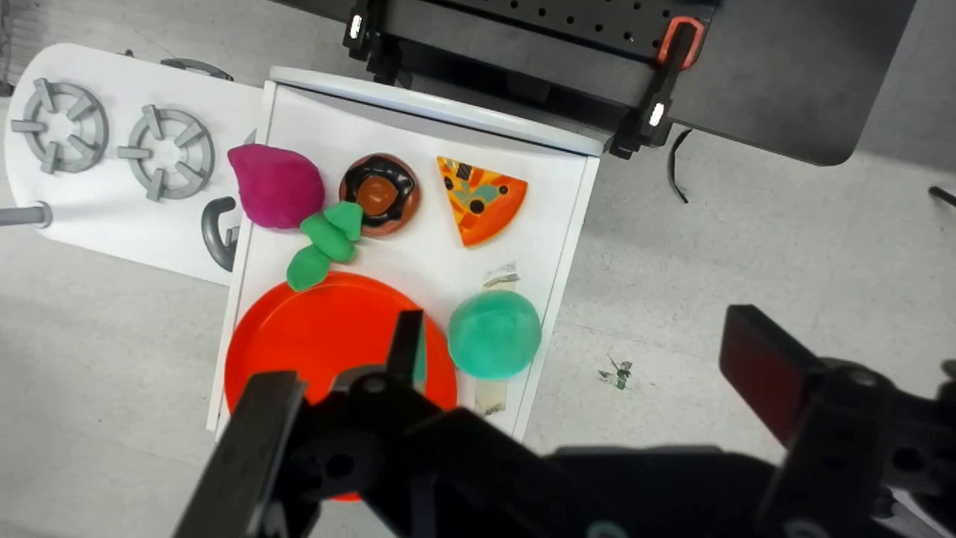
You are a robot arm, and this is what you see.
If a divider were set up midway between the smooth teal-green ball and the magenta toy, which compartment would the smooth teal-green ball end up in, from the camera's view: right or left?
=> right
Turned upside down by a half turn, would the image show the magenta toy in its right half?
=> yes
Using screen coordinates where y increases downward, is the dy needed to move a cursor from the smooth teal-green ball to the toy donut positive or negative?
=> negative
